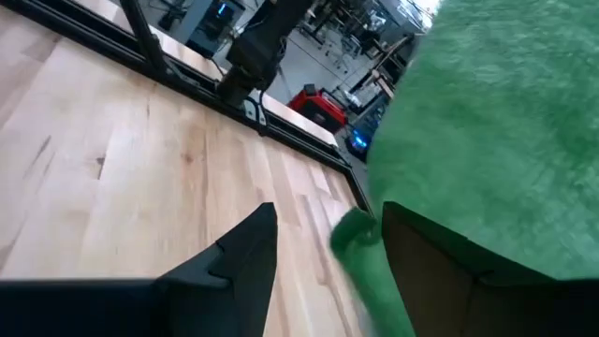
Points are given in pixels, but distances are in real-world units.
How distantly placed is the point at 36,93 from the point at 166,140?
0.147 metres

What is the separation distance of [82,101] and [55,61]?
6.8 cm

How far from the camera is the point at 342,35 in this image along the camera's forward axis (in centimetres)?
495.1

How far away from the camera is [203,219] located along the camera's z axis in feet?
1.258

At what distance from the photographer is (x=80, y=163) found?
0.317 metres

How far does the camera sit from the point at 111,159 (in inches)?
13.66

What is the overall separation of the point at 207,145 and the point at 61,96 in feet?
0.636

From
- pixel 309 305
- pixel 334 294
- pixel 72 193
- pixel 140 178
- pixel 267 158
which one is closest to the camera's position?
pixel 72 193

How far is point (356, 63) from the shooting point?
15.991 feet

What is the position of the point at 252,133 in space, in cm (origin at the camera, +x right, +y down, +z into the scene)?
(-9.3, -6.5, 60.6)

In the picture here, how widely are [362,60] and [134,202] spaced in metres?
4.978

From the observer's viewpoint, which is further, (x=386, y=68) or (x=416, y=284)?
(x=386, y=68)

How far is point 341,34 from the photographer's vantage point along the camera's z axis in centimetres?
496.1

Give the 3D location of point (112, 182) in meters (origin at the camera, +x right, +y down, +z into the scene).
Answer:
(-0.204, 0.018, 0.330)

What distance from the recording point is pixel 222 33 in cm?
225.3

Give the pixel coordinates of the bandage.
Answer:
(487,140)

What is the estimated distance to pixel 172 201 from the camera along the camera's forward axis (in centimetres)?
36.7

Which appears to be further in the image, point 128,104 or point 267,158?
point 267,158
